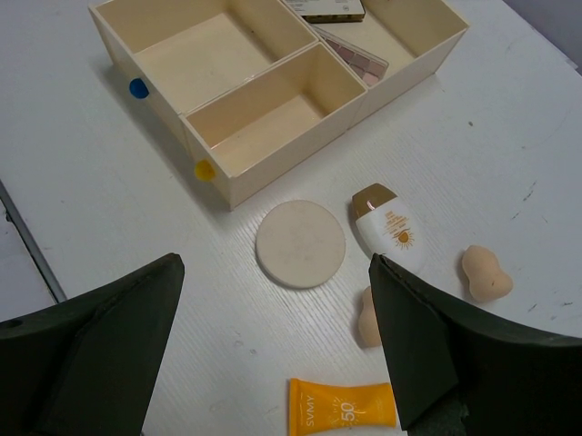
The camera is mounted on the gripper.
Question: Subtracting the camera distance of the orange tube from that of the multicoloured palette, is the result negative or positive?
Answer: positive

Question: A shout from the camera bounces off each object. Which of the multicoloured palette or the orange tube sends its echo back quicker?
Answer: the orange tube

